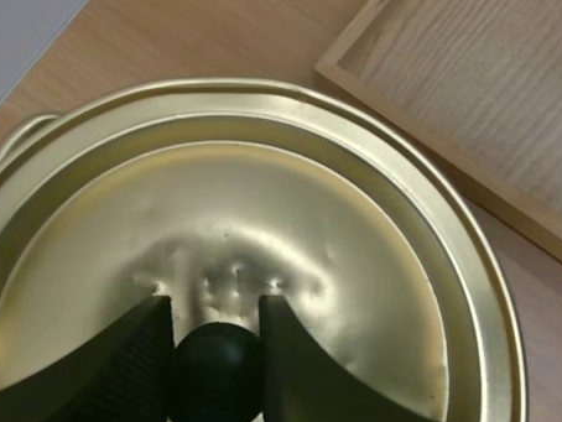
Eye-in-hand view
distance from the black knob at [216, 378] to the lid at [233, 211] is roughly 0.055 m
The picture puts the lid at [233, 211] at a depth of 0.154 m.
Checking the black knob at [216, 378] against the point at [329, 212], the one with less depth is the black knob at [216, 378].
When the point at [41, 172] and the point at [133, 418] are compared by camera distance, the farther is the point at [41, 172].
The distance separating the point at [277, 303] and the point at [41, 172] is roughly 0.086 m.
